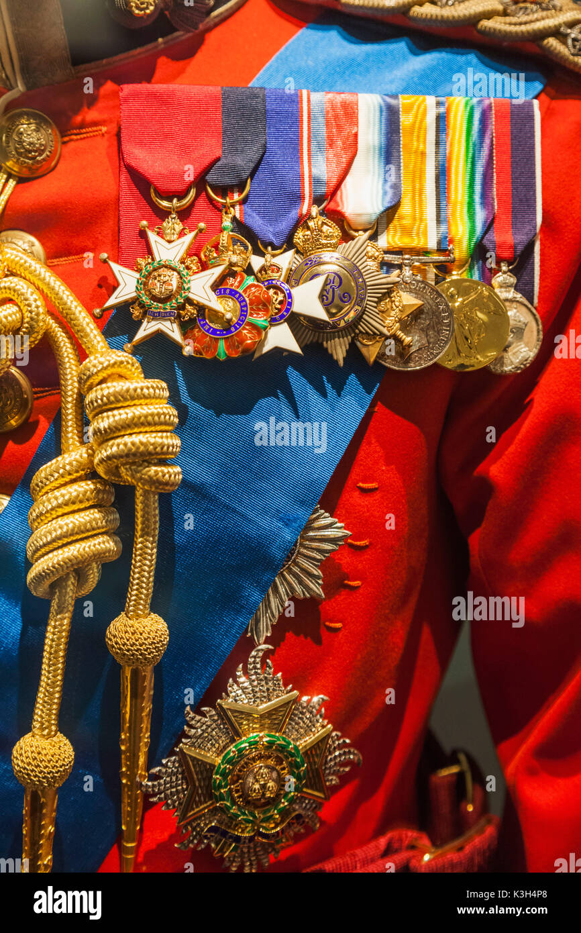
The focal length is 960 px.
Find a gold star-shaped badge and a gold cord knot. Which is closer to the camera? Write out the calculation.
Gold star-shaped badge: pixel (252, 768), depth ≈ 37.9 cm
Gold cord knot: pixel (71, 524), depth ≈ 34.1 cm
Comparison: 34.1 < 37.9
Answer: gold cord knot
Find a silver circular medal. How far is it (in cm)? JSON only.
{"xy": [518, 327], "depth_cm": 38.2}
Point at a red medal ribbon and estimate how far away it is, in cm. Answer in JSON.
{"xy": [164, 155], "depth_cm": 36.2}
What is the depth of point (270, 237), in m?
0.364
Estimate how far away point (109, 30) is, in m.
0.370
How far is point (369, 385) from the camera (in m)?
0.377
